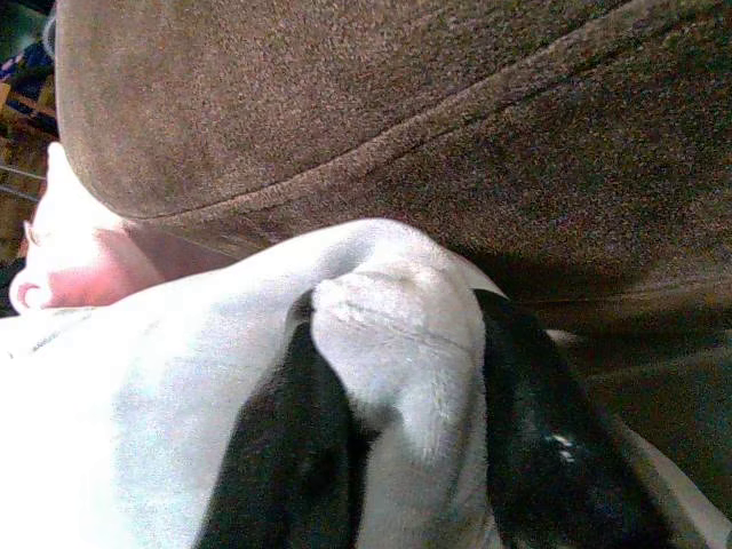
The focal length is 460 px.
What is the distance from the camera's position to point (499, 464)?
2.60 inches

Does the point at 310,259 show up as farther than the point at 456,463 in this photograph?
Yes

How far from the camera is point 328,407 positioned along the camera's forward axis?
0.204 ft

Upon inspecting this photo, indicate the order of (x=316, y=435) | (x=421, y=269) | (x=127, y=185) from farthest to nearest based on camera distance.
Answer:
(x=127, y=185) > (x=421, y=269) > (x=316, y=435)

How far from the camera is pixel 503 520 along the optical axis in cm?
6.6

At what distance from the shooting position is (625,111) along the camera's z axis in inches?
3.01

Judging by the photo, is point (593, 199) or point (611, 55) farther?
point (593, 199)

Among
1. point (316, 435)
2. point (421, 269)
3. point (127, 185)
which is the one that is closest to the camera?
point (316, 435)

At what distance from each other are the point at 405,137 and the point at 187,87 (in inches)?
2.90

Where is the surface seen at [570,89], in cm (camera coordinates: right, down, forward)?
(3.3, -2.9, 7.4)

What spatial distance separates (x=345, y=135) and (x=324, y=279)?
31mm

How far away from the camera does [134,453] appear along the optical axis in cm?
9.3

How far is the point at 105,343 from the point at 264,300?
4.7cm

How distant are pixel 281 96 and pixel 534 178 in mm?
58

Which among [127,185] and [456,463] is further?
[127,185]

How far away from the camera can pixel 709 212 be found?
3.91 inches

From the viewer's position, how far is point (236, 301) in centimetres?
10.4

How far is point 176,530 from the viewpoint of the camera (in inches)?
3.36

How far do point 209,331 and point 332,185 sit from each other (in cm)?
4.3

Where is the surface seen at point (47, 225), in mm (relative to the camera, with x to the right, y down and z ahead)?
(-223, -29, 321)

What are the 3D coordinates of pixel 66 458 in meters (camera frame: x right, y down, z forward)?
(-0.065, 0.041, 0.099)

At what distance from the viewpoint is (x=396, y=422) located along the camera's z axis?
0.065 metres
